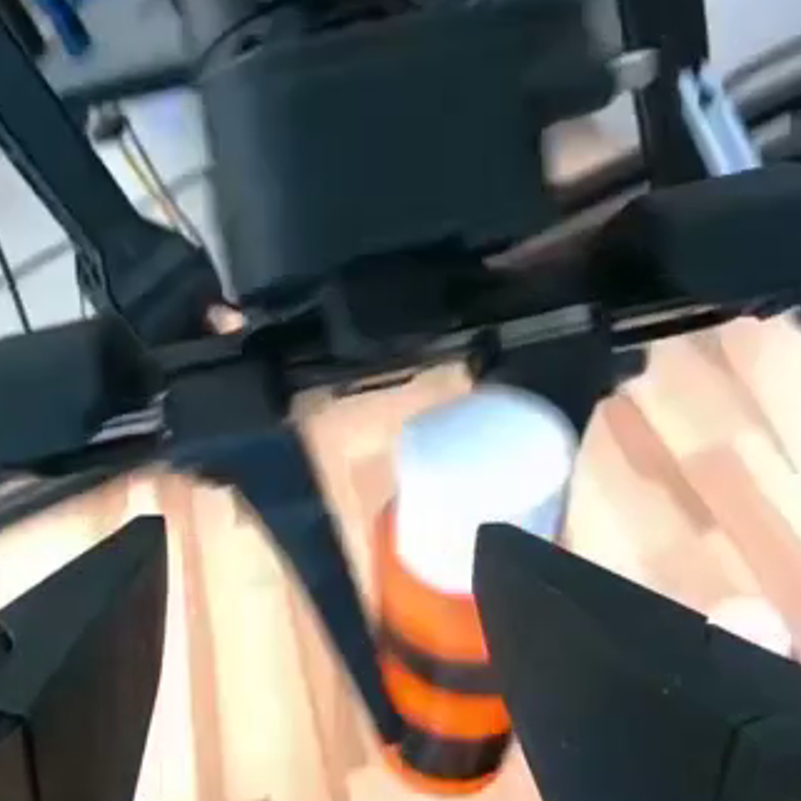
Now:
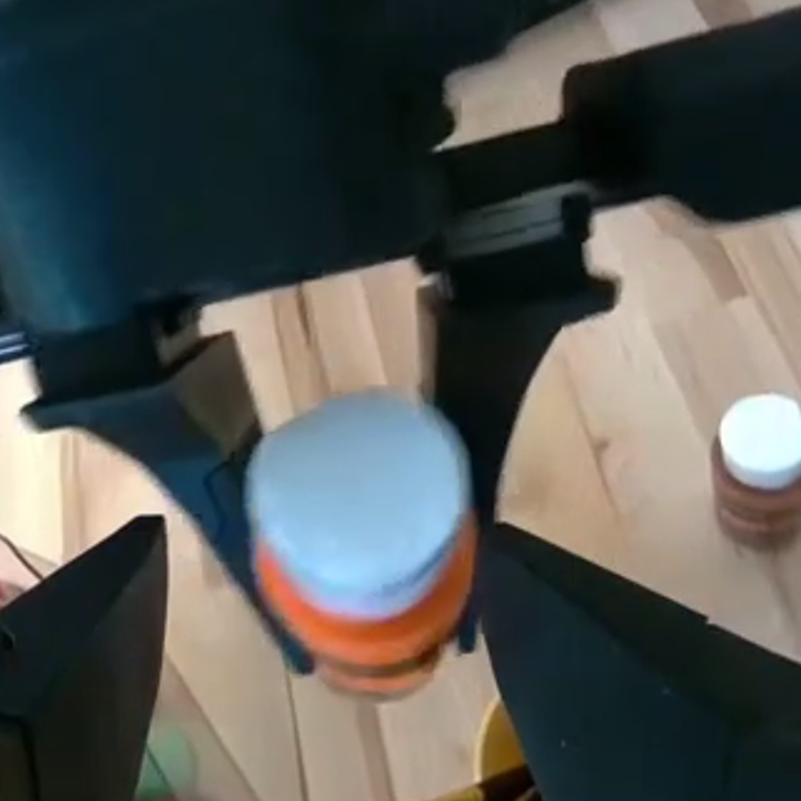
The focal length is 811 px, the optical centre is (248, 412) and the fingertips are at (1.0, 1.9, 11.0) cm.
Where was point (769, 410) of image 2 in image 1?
[743, 614]
